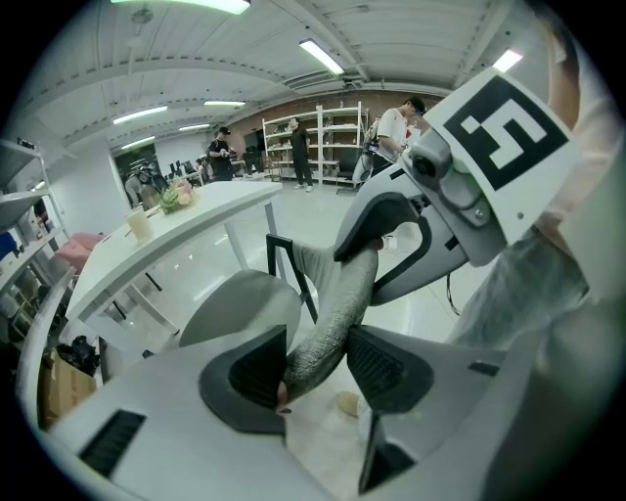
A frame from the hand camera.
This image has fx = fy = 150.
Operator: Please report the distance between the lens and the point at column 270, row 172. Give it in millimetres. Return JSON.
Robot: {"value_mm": 4299}
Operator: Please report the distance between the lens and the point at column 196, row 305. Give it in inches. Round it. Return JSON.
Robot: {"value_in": 37}
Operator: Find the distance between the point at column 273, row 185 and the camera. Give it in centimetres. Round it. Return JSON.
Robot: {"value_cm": 55}
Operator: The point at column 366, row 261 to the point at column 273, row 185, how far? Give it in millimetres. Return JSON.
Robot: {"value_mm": 537}
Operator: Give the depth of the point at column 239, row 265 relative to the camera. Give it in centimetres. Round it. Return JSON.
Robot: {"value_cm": 134}
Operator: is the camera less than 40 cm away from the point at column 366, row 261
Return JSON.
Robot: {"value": true}
